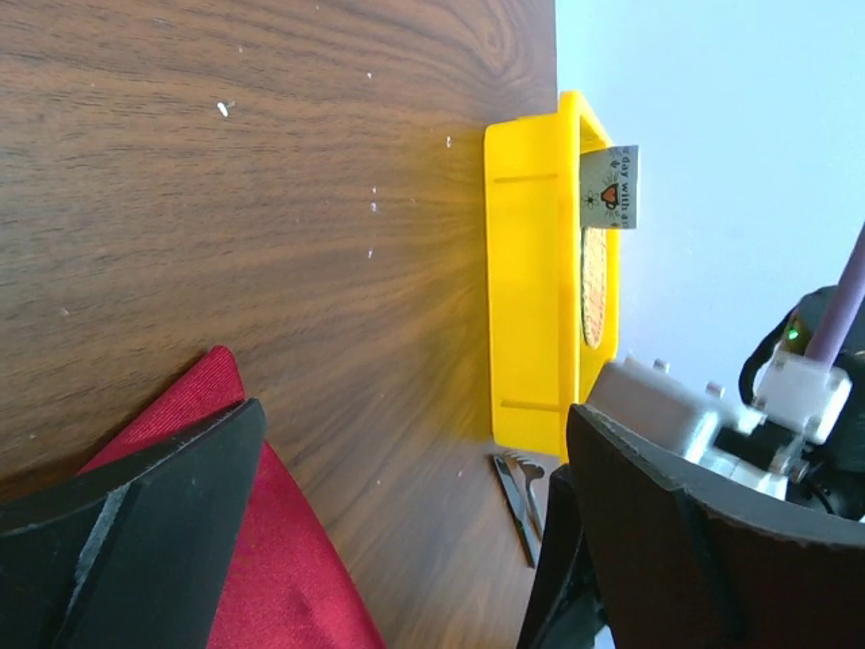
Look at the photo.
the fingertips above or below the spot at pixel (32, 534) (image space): above
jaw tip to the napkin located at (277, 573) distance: 0.066 m
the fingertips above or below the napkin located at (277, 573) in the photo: above
